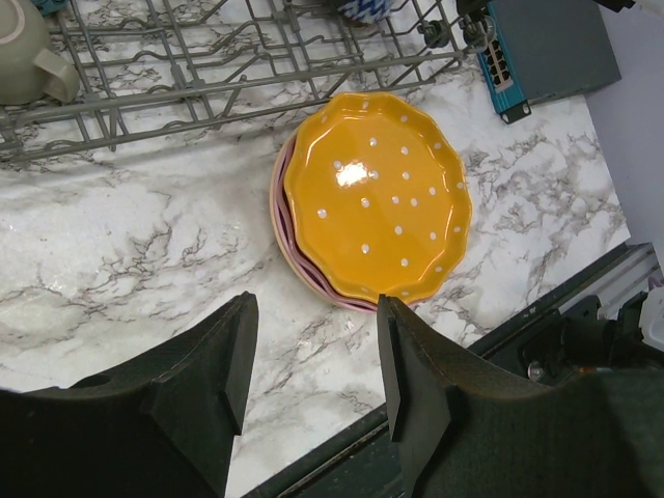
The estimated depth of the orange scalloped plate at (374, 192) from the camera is 0.375 meters.
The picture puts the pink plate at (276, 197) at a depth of 0.338 meters.
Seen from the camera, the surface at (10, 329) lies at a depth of 0.270 meters.
